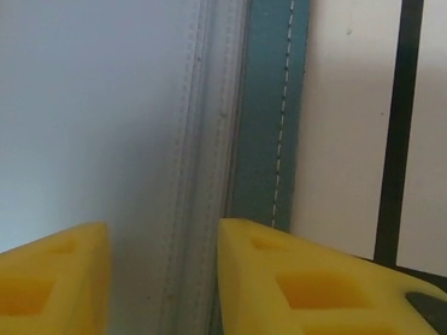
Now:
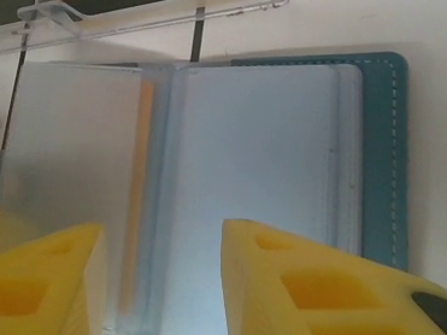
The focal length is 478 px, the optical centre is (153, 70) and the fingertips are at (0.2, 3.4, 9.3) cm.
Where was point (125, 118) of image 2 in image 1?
out of view
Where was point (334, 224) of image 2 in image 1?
[193, 161]
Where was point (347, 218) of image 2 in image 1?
[213, 158]
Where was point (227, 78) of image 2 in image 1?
out of view
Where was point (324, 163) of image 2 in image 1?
[186, 76]
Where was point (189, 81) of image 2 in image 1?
out of view
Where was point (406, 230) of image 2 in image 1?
[294, 171]
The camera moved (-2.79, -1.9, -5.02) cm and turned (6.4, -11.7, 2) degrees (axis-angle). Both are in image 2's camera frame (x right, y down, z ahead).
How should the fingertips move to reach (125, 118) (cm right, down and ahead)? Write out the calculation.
In image 1: out of view, so can't triangulate
Depth ≈ 18.8 cm
Right of the camera = (x − centre x) × depth / focal length = (125 − 153) × 18.8 / 478 = -1.1 cm
Down from the camera = (y − centre y) × depth / focal length = (118 − 70) × 18.8 / 478 = 1.9 cm
From the fingertips = (right, down, depth) − fingertips = (-1.1, 1.9, 18.8) − (0.2, 3.4, 9.3) = (-1.3, -1.5, 9.5) cm
If I closed now, would that point be between the fingertips? no
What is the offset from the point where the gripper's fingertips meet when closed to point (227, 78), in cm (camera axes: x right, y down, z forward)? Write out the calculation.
In image 1: out of view, so can't triangulate
Depth ≈ 16.8 cm
Right of the camera = (x − centre x) × depth / focal length = (227 − 153) × 16.8 / 478 = 2.6 cm
Down from the camera = (y − centre y) × depth / focal length = (78 − 70) × 16.8 / 478 = 0.3 cm
From the fingertips = (right, down, depth) − fingertips = (2.6, 0.3, 16.8) − (0.2, 3.4, 9.3) = (2.4, -3.1, 7.5) cm
If I closed now, would that point be between the fingertips? no
